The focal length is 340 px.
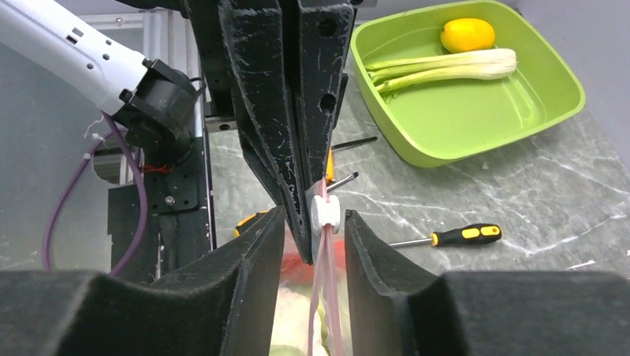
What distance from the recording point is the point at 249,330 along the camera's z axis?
0.082 m

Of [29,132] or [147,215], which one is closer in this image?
[147,215]

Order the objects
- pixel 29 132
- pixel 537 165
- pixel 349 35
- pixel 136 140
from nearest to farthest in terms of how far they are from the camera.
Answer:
pixel 349 35, pixel 136 140, pixel 29 132, pixel 537 165

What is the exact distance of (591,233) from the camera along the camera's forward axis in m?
0.515

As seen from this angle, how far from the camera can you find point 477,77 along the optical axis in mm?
603

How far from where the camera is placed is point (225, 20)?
4.68 inches

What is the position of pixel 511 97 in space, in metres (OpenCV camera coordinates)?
(0.368, -0.151, 0.616)

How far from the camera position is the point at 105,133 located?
0.499 meters

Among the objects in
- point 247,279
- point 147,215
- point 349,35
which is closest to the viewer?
point 247,279

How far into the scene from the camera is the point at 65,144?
48.7 cm

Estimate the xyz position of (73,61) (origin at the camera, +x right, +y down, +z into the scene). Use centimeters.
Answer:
(-23.3, -11.3, 33.0)

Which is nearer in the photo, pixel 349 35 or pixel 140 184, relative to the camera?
pixel 349 35

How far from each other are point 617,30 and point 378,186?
0.514 m

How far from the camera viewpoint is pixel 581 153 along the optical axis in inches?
22.92

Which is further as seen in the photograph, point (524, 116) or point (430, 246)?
point (524, 116)

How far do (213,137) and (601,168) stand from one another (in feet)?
2.168

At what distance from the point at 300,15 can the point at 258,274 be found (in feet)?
0.300

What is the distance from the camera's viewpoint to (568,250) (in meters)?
0.500

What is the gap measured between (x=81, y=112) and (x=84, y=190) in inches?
5.15

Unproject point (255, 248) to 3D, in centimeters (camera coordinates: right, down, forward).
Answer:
(-1.7, 2.0, 9.7)

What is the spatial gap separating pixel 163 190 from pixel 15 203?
184 mm

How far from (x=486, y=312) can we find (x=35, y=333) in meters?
0.040

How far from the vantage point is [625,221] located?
531mm
